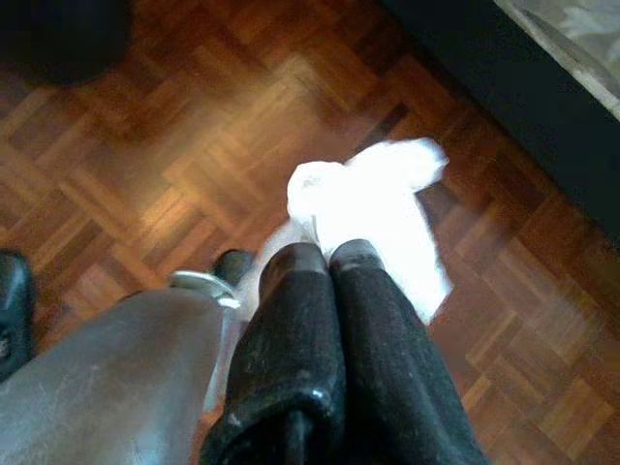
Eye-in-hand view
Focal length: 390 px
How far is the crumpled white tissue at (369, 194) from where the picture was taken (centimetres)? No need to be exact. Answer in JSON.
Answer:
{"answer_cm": 12}
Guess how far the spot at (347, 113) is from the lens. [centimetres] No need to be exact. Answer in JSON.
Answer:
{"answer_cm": 66}
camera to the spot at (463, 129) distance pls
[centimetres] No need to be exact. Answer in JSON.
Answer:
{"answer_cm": 68}
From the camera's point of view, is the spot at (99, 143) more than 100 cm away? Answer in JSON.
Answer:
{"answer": false}
